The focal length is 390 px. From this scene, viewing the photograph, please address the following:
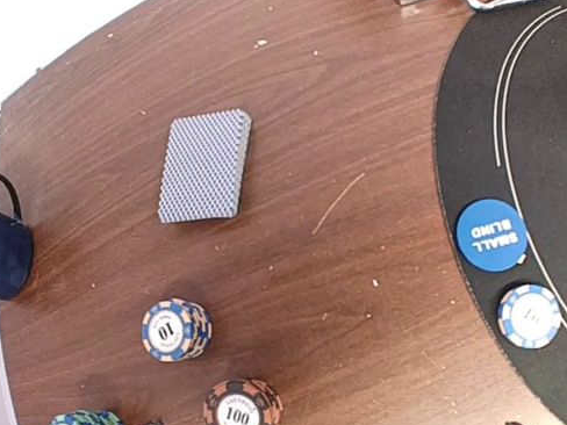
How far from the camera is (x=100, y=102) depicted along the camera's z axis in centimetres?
37.7

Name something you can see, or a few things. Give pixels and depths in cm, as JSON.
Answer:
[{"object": "blue-white chip", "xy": [529, 314], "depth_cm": 19.9}, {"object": "grey-blue-backed card deck", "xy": [205, 165], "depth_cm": 28.9}]

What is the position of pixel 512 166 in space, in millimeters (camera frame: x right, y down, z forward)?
(160, -35, 241)

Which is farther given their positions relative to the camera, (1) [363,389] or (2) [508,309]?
(1) [363,389]

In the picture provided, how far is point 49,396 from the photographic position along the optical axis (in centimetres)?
28.5

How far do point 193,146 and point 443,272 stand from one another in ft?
0.670

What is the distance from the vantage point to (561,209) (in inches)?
8.72

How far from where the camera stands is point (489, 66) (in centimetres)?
27.0

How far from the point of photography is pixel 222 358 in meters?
0.255

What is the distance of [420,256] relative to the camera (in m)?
0.242

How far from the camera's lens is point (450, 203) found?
245 mm

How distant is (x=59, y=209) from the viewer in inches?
13.59

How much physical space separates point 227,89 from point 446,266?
230mm

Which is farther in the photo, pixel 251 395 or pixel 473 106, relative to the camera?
pixel 473 106

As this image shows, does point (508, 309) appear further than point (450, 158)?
No

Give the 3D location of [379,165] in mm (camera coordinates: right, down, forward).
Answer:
(67, -34, 269)

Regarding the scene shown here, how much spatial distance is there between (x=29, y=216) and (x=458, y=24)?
453mm

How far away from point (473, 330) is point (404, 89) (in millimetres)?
185
